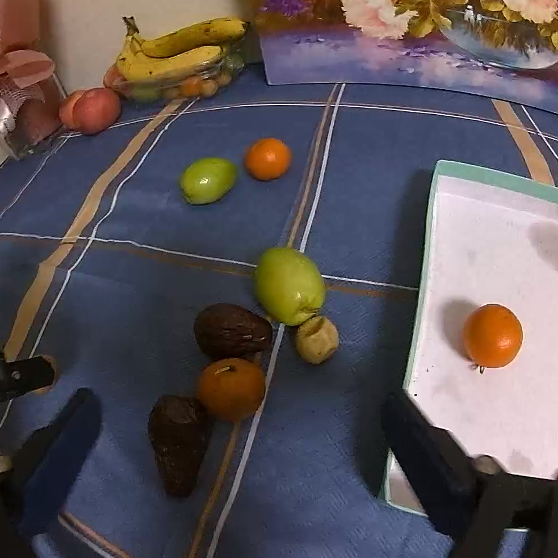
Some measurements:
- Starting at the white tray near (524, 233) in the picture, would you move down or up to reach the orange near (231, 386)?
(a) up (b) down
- (b)
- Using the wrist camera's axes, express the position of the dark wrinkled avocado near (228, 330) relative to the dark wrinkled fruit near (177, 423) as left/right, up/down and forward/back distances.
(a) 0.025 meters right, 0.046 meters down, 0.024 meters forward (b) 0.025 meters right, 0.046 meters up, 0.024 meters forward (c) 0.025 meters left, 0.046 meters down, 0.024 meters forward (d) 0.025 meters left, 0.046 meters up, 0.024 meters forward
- (b)
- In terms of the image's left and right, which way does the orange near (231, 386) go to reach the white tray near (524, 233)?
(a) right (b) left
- (a)
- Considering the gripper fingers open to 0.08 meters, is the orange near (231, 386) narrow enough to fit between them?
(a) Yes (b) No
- (a)
